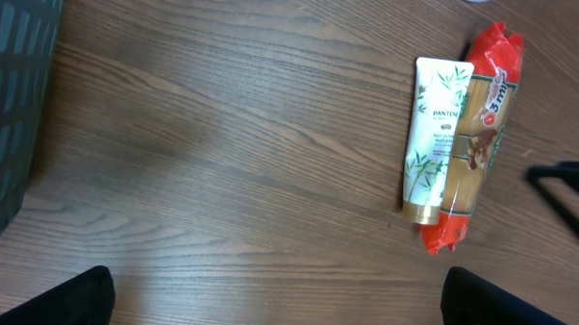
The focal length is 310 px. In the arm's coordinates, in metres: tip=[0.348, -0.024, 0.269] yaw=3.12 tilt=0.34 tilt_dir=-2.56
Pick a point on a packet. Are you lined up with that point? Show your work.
Packet: at (496, 51)
Spot straight below the gripper: (202, 140)
Error right in the picture ≈ 0.355 m
Error up in the picture ≈ 0.108 m
Picture right, in the arm's axes = (cos(yaw), sin(yaw)) = (cos(3.12), sin(3.12)) = (-1.000, 0.022)
Picture up, in the arm's axes = (-sin(yaw), cos(yaw)) = (-0.022, -1.000)
Move = error right × picture right + error up × picture up = 0.355 × (-1.000, 0.022) + 0.108 × (-0.022, -1.000) = (-0.357, -0.100) m
New position = tip + move = (0.348, -0.024) + (-0.357, -0.100) = (-0.009, -0.124) m
Length of the move = √((-0.357)² + (-0.100)²) = 0.371 m
Lined up (within 0.02 m)? 0.371 ≥ 0.02, so no
